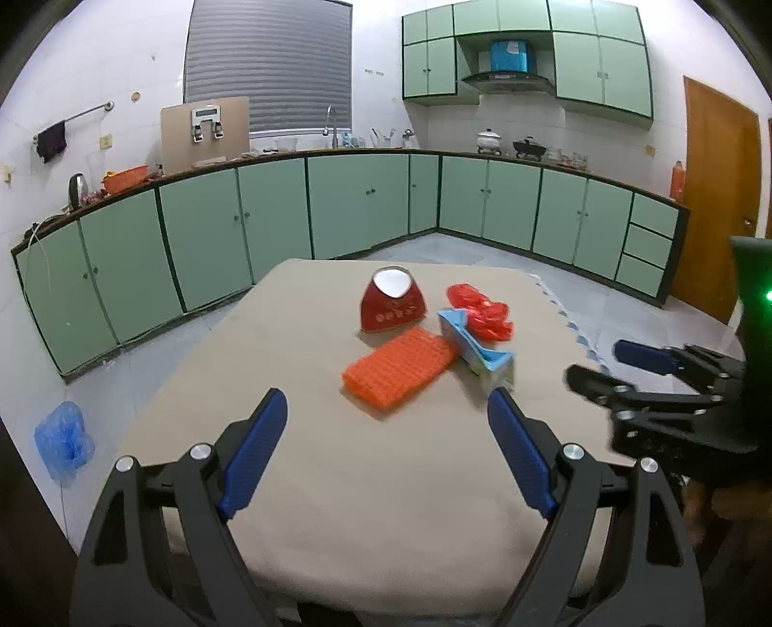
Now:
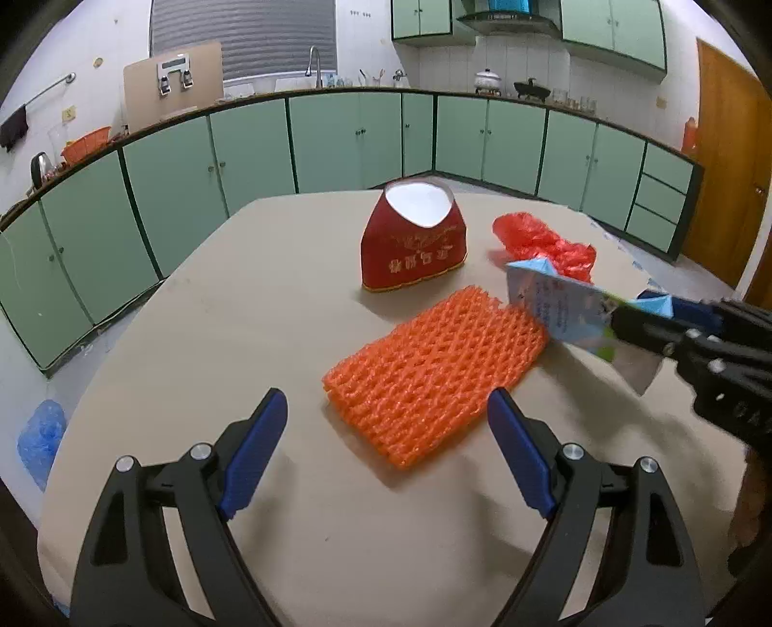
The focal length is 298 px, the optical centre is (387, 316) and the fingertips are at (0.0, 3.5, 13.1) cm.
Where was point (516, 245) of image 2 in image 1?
[457, 304]
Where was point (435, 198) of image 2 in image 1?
[402, 280]
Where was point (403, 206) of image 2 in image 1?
[383, 285]
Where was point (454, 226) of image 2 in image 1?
[415, 295]
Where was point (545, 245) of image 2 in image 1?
[475, 304]
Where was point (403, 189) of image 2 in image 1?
[383, 273]
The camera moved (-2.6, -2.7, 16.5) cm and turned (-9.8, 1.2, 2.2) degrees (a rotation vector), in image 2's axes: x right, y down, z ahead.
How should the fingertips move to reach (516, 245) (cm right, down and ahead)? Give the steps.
Same point in image 1: (457, 304)
Lens distortion: too large to triangulate
Depth ≈ 24.2 cm
Right of the camera ≈ 11.4 cm
Down from the camera ≈ -6.4 cm
Offset = (right, down, depth) - fingertips = (11.4, -6.4, 24.2) - (0.0, 3.5, 13.1) = (11.4, -9.9, 11.1) cm
Between the fingers? no
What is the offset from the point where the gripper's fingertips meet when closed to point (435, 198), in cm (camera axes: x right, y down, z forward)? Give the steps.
Same point in image 1: (402, 280)
Lens distortion: too large to triangulate
Depth ≈ 19.0 cm
Right of the camera ≈ 3.3 cm
Down from the camera ≈ -8.0 cm
Offset = (right, down, depth) - fingertips = (3.3, -8.0, 19.0) - (0.0, 3.5, 13.1) = (3.3, -11.5, 5.9) cm
Between the fingers? no
